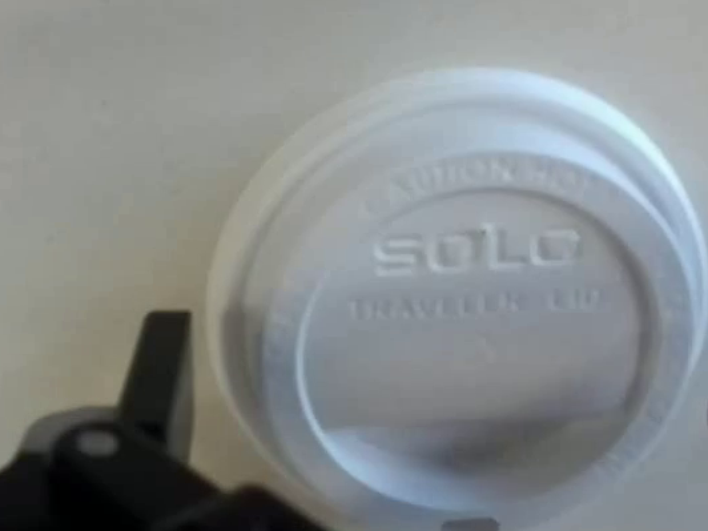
Operator: In the real world, how wide is the round lid at pixel <454, 313>, in centimeters? Tell me briefly.
Robot: Edge to edge, the round lid at pixel <454, 313> spans 9 cm.
Operator: Find the distance between the round lid at pixel <454, 313> and the camera. (Unit: centimeters) Tell me briefly.
Robot: The round lid at pixel <454, 313> sits 18 cm from the camera.
